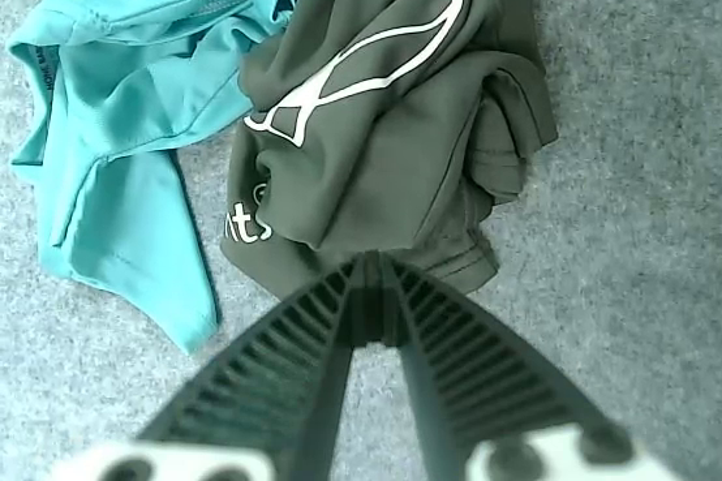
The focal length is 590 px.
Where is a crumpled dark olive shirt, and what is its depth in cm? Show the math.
Pixel: (392, 104)
Opposite edges: (242, 87), (545, 78)
Apparent span = sqrt((545 - 242)^2 + (87 - 78)^2) = 303 px
Physical span: about 11.4 cm
Depth = focal length * physical span / apparent span = 590 * 11.4 / 303 = 22.2 cm
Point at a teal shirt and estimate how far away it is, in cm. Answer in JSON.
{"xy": [132, 38], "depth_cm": 22.7}
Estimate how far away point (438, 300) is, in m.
0.115
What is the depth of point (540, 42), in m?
0.243
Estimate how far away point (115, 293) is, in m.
0.259
